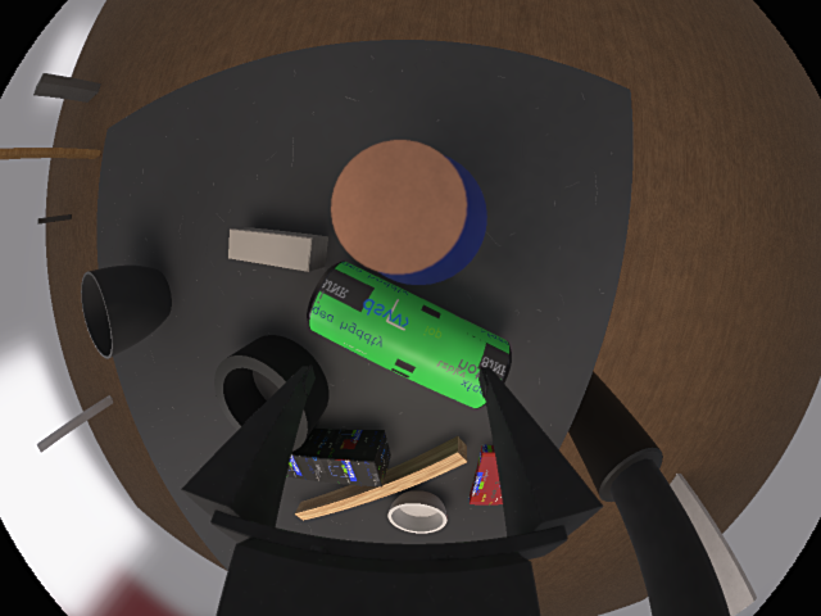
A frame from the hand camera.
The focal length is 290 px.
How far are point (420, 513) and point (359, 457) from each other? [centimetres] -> approximately 14.3 centimeters
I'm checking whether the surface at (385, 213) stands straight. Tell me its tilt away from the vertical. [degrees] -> approximately 90°
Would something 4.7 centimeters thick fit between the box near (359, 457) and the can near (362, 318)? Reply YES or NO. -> YES
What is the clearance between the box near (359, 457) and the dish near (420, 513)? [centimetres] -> approximately 5.4 centimeters
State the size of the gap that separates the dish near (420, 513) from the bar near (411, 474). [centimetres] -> approximately 1.8 centimeters
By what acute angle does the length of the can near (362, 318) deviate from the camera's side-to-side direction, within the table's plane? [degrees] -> approximately 25°
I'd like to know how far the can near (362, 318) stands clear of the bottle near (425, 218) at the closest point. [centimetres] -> approximately 2.1 centimeters
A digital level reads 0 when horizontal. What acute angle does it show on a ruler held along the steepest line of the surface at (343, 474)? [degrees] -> approximately 0°
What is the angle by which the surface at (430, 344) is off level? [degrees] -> approximately 23°
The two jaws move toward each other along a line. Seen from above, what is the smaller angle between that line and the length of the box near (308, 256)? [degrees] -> approximately 10°
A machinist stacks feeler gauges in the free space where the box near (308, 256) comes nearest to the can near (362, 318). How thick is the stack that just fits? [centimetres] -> approximately 1.5 centimeters
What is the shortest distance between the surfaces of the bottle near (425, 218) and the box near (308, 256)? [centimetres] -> approximately 5.3 centimeters
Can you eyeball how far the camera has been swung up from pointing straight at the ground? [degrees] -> approximately 17°
